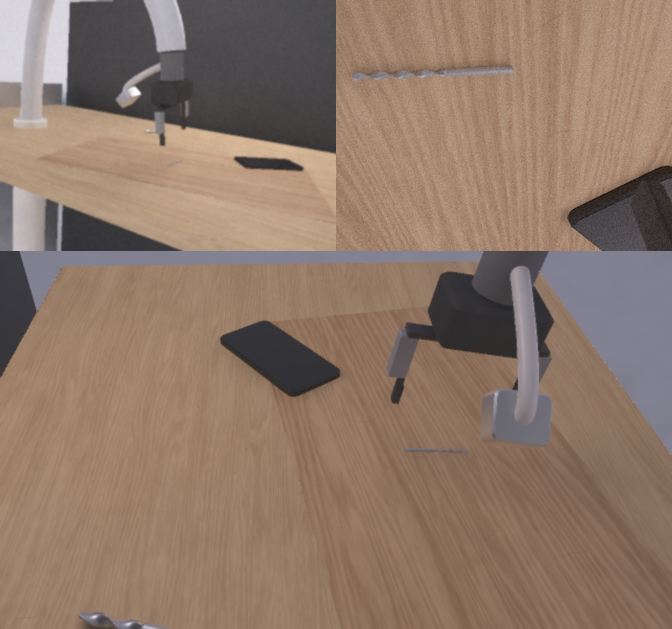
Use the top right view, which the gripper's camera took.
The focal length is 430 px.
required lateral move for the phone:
right
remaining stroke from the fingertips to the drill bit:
0.057 m
